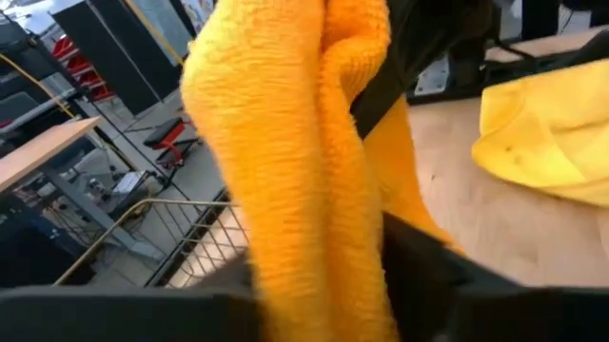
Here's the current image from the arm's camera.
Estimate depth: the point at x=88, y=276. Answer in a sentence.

The distance between the lens and the point at x=88, y=276 is 2.158 m.

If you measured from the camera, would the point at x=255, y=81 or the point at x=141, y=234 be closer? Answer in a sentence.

Comparing the point at x=255, y=81 with the point at x=141, y=234, the nearer to the camera is the point at x=255, y=81.

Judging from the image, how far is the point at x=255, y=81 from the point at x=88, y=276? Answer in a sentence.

A straight line from the point at x=255, y=81 to the point at x=88, y=276 would be 2.698 m long.

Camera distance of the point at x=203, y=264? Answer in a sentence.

The distance from the camera to the point at x=203, y=264 is 0.471 m.

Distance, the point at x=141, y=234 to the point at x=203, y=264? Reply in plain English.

Straight-line distance, the point at x=141, y=234 to the point at x=203, y=264: 2.253 m.

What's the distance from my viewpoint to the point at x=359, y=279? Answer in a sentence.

The distance between the lens and the point at x=359, y=279 is 0.072 m.

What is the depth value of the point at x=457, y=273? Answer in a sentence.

The z-distance from the camera to the point at x=457, y=273 is 0.063 m.

